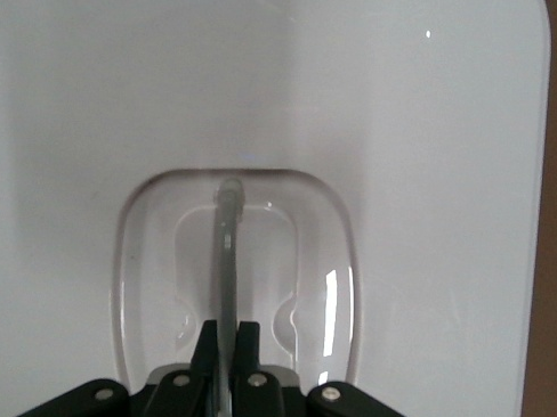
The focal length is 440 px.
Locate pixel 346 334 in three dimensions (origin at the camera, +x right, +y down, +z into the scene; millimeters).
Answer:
(26, 49, 174)

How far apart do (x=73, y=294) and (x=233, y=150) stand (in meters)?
0.085

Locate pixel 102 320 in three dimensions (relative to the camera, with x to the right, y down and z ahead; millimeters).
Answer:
(-70, 45, 173)

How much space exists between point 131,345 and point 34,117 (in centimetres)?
9.6

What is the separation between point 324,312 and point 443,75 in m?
0.097

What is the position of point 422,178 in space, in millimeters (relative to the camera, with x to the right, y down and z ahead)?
(53, -11, 164)

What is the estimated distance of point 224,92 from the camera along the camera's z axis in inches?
6.19

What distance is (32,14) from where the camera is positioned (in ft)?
0.495

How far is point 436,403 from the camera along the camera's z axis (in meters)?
0.180

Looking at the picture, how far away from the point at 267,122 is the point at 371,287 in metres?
0.074

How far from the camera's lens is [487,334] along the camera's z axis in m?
0.175

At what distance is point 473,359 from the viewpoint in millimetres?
177

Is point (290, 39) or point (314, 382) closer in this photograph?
point (290, 39)

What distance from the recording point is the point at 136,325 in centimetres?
17.5

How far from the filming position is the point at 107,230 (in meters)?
0.168

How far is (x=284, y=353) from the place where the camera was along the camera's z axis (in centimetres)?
17.6

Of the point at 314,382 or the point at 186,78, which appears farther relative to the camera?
the point at 314,382

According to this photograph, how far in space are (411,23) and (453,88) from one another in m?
0.027

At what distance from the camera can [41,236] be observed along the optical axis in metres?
0.167

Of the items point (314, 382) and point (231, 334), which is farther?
point (314, 382)

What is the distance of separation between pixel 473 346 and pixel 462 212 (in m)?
0.054
